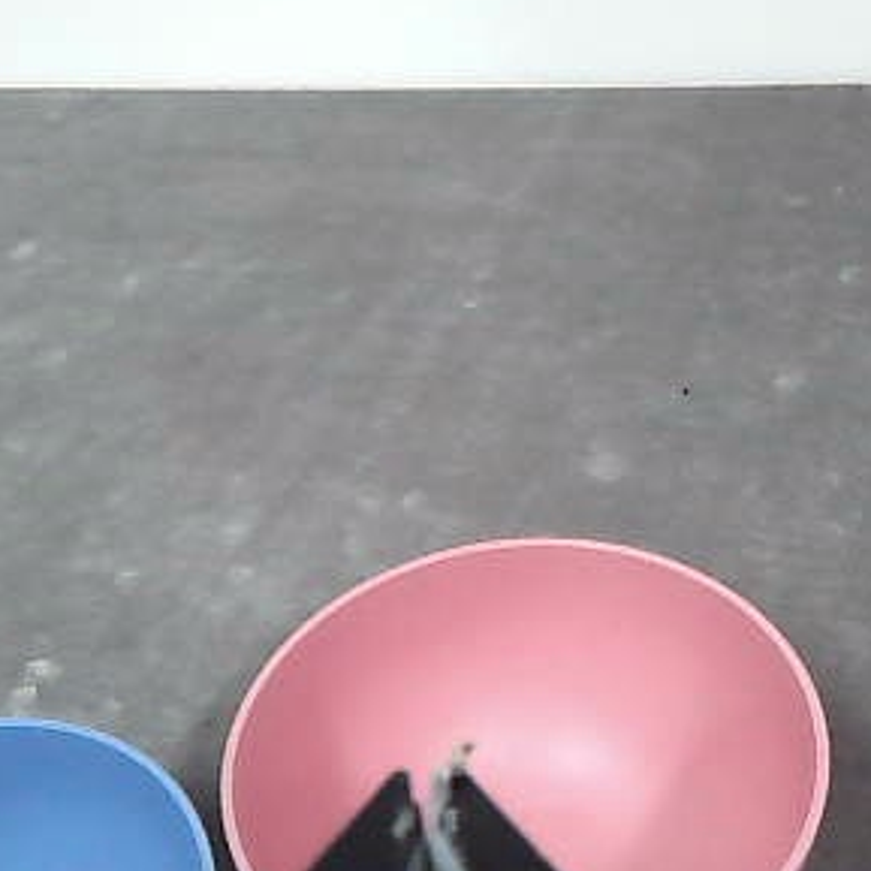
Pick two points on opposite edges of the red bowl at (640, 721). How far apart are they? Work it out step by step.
True size ≈ 14.8 cm
Opposite edges: (250, 688), (823, 803)
Apparent size = √((823 - 250)² + (803 - 688)²) = 584 px
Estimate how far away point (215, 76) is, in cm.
84.4
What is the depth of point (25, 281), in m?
0.69
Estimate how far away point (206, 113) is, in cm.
81.7
